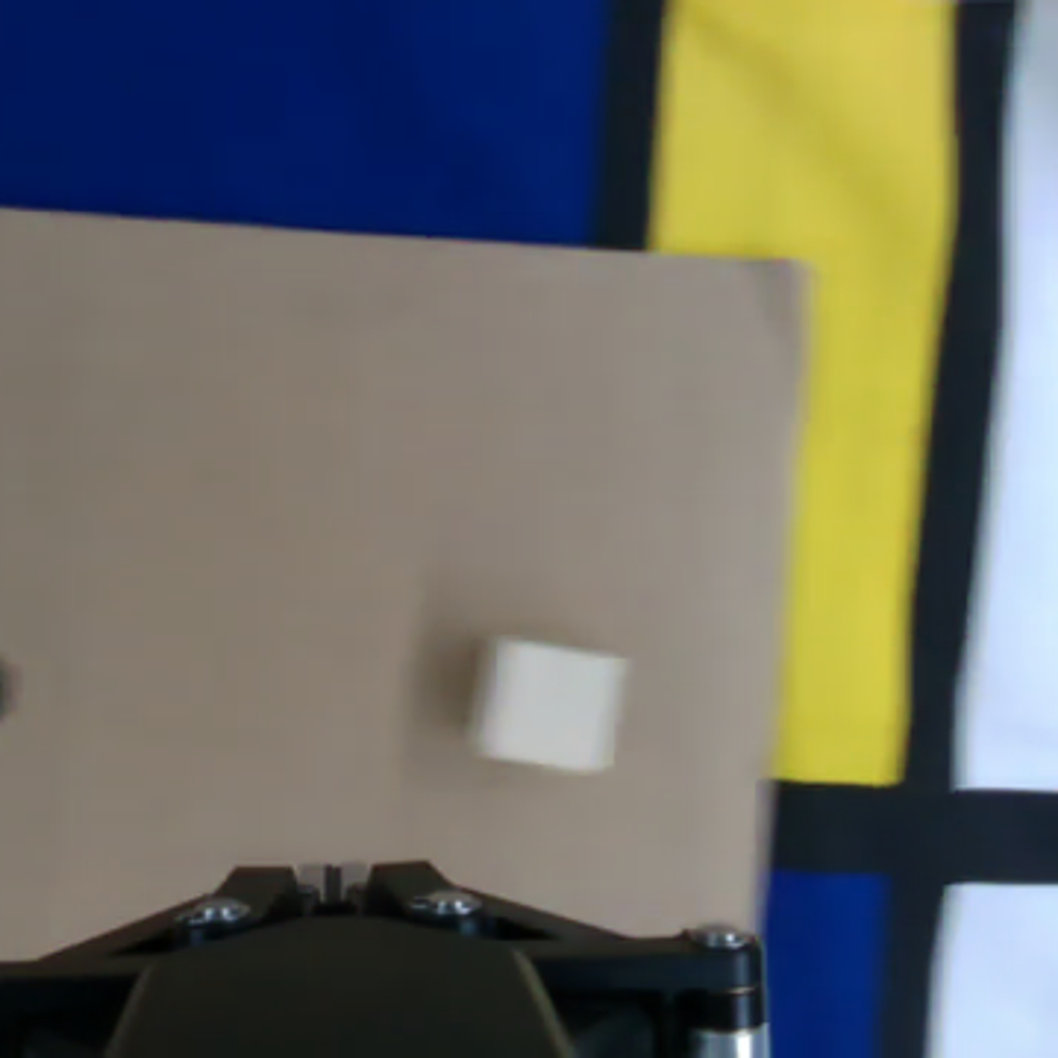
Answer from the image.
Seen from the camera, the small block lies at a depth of 14.1 inches.
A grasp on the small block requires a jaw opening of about 1.5 inches.
